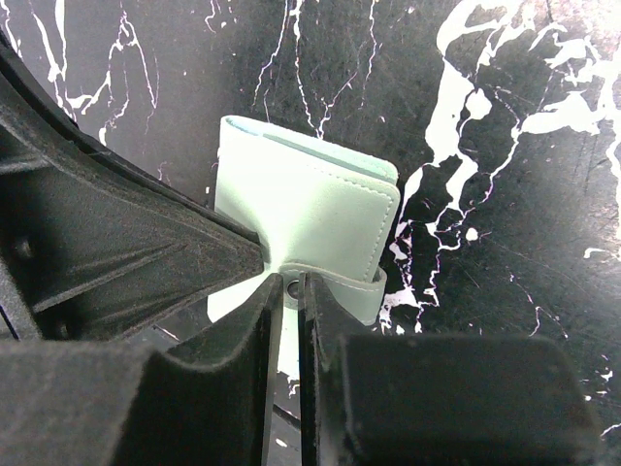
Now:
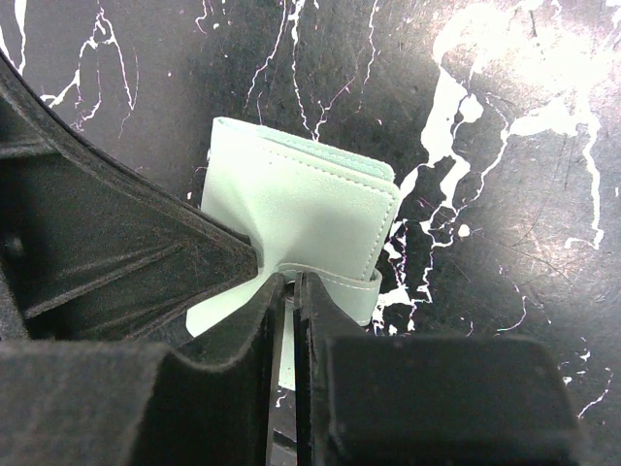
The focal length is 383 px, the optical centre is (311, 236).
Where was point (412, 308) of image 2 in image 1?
[419, 310]
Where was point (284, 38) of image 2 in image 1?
[287, 34]
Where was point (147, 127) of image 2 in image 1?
[168, 124]
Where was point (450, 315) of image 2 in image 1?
[458, 320]
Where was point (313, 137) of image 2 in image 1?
[318, 134]
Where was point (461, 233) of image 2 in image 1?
[469, 237]
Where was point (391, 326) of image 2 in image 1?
[398, 327]
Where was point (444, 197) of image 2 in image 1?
[451, 199]
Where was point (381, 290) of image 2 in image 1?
[387, 291]
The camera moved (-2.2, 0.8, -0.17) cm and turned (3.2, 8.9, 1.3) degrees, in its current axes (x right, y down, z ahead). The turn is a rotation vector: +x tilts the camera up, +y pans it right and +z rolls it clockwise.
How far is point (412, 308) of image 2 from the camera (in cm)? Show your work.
Same point in image 1: (419, 310)
Lens distortion: small
With the camera's turn undone = (419, 310) rotated by (-3.2, -8.9, -1.3) degrees = (360, 328)
Parallax in x = 360 - 412 = -52 px
Pixels from centre = 360 - 311 = 49 px
Depth = (focal length · move right - pixels from centre · move ahead) / parallax = (383 · (-2.2) - 49 · (-0.17)) / (-52) = (-842.6 - (-8.33)) / (-52) = -834.27 / (-52) = 16.0 cm
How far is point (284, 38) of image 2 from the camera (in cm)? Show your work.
Same point in image 1: (287, 34)
Lens distortion: small
With the camera's turn undone = (287, 34) rotated by (-3.2, -8.9, -1.3) degrees = (223, 58)
Parallax in x = 223 - 284 = -61 px
Pixels from centre = 223 - 311 = -88 px
Depth = (focal length · move right - pixels from centre · move ahead) / parallax = (383 · (-2.2) - (-88) · (-0.17)) / (-61) = (-842.6 - 14.96) / (-61) = -857.56 / (-61) = 14.1 cm
